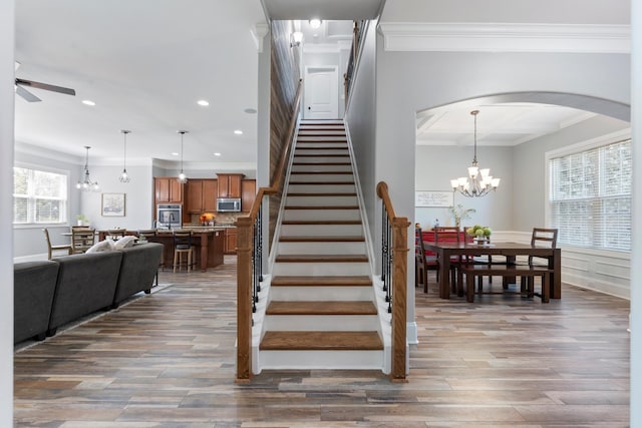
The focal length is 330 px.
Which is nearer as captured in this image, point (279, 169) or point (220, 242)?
point (279, 169)

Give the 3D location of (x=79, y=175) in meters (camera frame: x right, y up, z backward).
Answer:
(-6.86, 1.08, -9.46)

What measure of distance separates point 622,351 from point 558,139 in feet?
15.2

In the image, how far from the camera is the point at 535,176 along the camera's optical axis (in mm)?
6844

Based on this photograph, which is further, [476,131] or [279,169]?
[476,131]

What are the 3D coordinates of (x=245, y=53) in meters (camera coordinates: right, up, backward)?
(-0.84, 1.78, -3.69)

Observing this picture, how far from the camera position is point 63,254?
875 centimetres

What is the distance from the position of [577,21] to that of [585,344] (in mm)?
2861

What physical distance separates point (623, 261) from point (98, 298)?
22.8 feet

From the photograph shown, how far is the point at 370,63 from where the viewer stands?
3619 millimetres

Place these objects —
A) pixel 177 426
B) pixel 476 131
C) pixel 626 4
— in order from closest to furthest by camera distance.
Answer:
pixel 177 426 → pixel 626 4 → pixel 476 131

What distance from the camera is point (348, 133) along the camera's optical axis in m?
6.10

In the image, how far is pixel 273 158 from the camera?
3.51 m

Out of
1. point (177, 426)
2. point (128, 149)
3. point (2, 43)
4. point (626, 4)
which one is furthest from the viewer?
point (128, 149)

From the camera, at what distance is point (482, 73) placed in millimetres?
3068

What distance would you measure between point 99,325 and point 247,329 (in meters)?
2.14

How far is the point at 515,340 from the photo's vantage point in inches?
121

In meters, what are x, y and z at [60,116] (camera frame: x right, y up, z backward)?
(-4.51, 1.69, -5.77)

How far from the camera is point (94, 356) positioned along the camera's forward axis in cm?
270

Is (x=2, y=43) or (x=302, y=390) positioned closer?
(x=2, y=43)

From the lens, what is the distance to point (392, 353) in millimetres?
2322

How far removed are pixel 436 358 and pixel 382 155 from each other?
1.77m

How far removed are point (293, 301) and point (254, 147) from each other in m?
6.20
